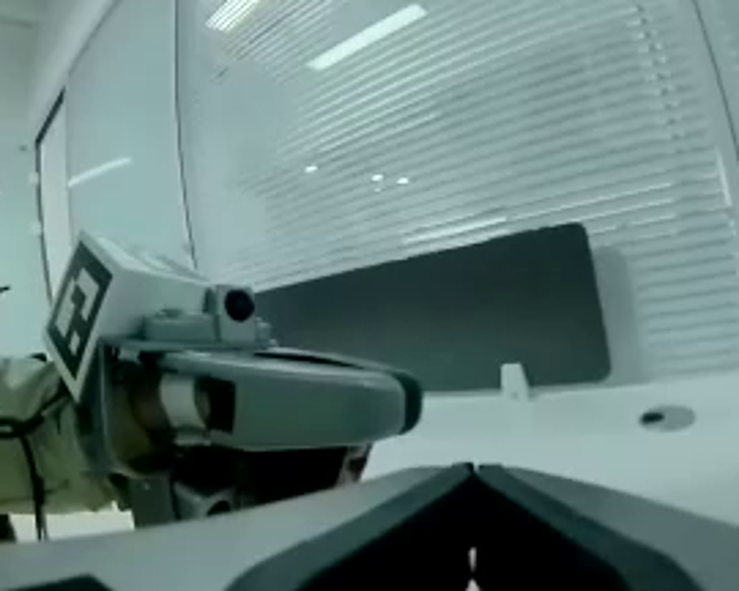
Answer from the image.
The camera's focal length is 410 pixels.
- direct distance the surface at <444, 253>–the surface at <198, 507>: 0.514 m
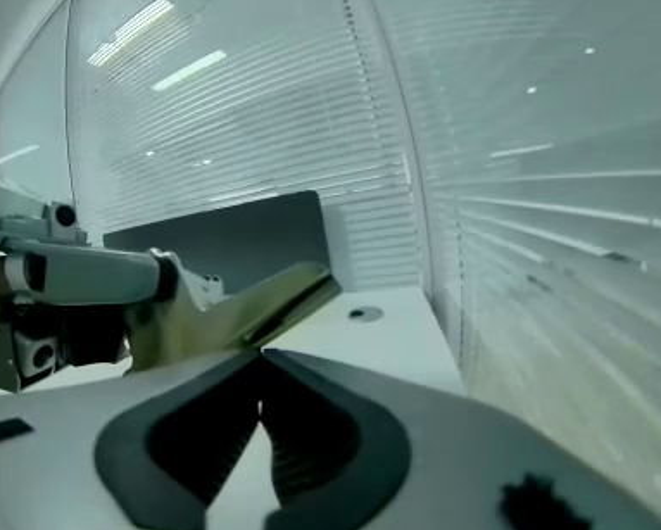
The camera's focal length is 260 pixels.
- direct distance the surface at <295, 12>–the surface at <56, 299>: 0.741 m
